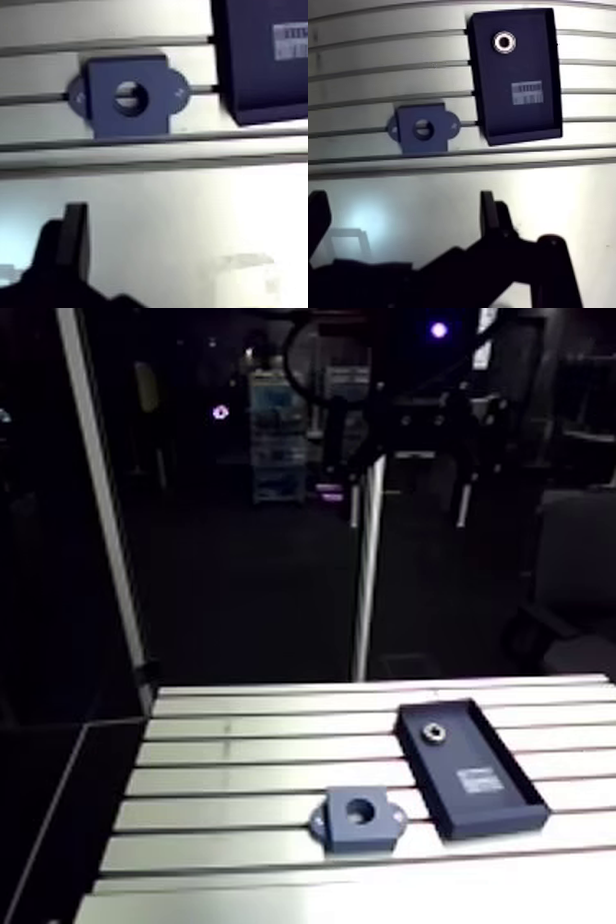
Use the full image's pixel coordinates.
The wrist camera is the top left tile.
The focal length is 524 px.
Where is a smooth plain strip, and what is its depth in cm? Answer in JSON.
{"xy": [229, 185], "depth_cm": 54.2}
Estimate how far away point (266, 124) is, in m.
0.500
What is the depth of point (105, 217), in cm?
55.2
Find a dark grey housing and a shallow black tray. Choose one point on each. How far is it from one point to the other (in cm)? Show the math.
Dark grey housing: pixel (102, 110), depth ≈ 49.5 cm
Shallow black tray: pixel (286, 70), depth ≈ 50.1 cm
Difference across the image ≈ 18.9 cm
Depth difference = 50.1 − 49.5 = 0.6 cm
Straight-line distance = √(difference across the image² + depth difference²) = √(18.9² + 0.6²) = 18.9 cm
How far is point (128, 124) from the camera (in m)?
0.500
